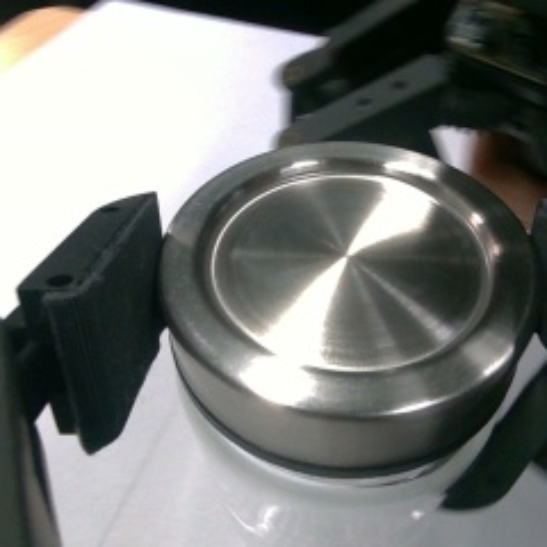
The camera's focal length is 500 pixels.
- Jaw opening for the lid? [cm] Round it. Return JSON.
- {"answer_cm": 6}
